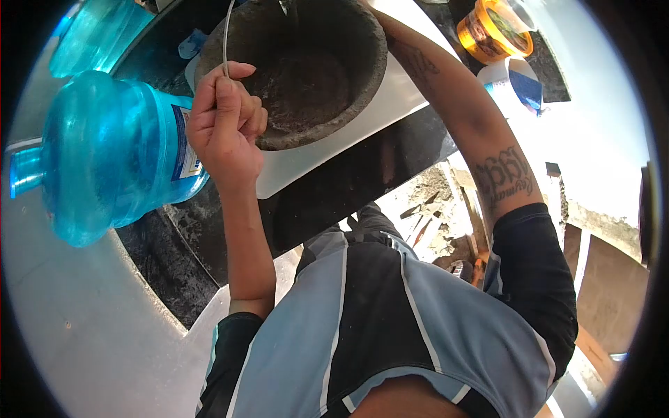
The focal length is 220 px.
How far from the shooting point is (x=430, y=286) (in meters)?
0.24

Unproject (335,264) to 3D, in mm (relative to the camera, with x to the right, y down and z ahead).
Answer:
(15, 86, 373)

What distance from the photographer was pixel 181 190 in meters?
0.38

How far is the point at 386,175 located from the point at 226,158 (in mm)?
621

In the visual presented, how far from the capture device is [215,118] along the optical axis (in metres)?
0.15

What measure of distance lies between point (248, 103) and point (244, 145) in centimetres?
4.1

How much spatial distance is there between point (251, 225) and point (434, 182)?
4.598ft

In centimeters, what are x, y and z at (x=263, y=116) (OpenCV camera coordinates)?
(-6.6, -10.4, 20.0)

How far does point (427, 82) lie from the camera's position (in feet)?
0.68

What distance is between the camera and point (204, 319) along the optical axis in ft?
1.43

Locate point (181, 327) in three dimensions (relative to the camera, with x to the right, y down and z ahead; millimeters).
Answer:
(-326, 249, 348)

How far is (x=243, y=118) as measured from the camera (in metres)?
0.17

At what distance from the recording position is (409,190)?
4.486ft

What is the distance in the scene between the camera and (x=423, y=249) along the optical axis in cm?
143.6

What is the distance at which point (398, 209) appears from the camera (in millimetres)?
1393

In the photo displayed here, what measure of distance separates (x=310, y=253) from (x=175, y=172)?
333mm
